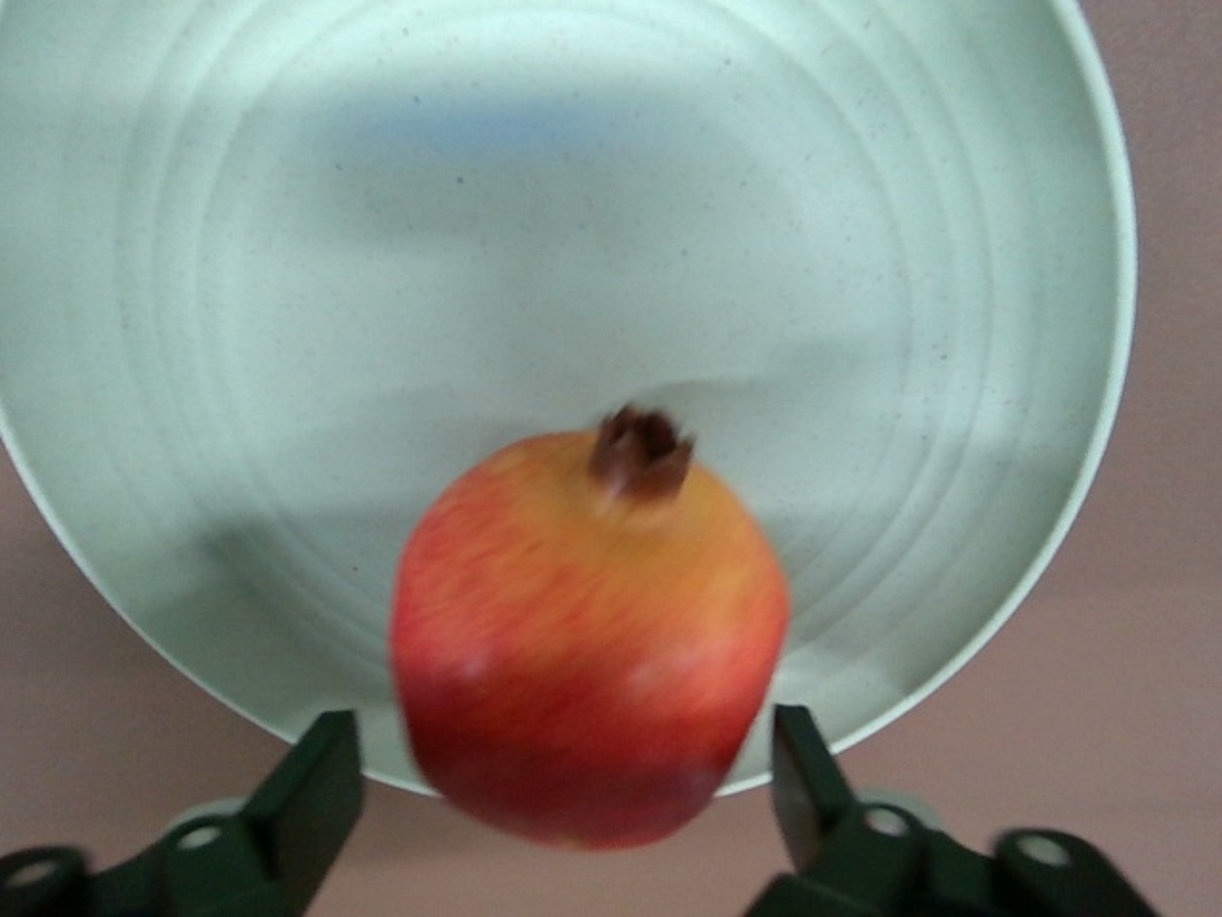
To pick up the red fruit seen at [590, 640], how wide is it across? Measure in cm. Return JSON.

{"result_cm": 7.9}

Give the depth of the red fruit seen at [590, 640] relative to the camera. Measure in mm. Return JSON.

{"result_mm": 122}

